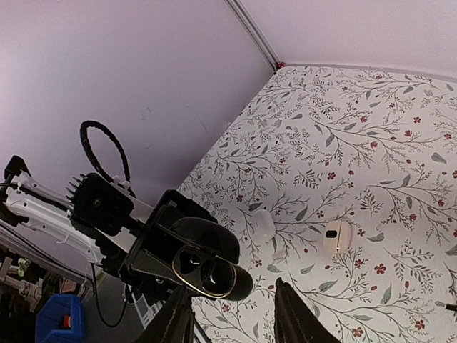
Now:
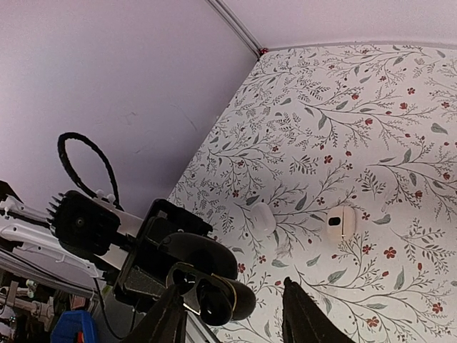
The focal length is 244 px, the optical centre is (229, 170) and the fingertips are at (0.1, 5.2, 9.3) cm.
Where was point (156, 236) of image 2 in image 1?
[166, 223]
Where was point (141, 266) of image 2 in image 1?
[149, 249]
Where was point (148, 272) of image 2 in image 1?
[155, 255]
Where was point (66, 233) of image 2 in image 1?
[84, 211]
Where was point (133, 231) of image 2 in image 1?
[143, 217]
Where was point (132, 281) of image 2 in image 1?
[139, 262]
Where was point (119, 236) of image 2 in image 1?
[131, 220]
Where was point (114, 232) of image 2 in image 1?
[127, 215]
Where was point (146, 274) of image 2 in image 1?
[153, 256]
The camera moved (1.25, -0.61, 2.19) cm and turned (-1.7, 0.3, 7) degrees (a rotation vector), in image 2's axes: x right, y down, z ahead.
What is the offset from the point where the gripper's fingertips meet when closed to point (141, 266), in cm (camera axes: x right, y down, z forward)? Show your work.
In image 1: (149, 249)
Lens distortion: too large to triangulate
Estimated depth: about 17.2 cm
Right of the camera: about -6.8 cm
Down from the camera: about 7.5 cm
From the fingertips = (right, down, depth) - fingertips = (-6.8, 7.5, 17.2) - (0.1, 5.2, 9.3) = (-6.9, 2.3, 7.9) cm
Between the fingers? no
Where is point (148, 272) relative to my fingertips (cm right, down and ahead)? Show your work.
In image 1: (155, 255)
Lens distortion: too large to triangulate
Estimated depth: about 16.3 cm
Right of the camera: about -6.0 cm
Down from the camera: about 7.6 cm
From the fingertips = (right, down, depth) - fingertips = (-6.0, 7.6, 16.3) - (0.1, 5.2, 9.3) = (-6.1, 2.4, 7.0) cm
Between the fingers? no
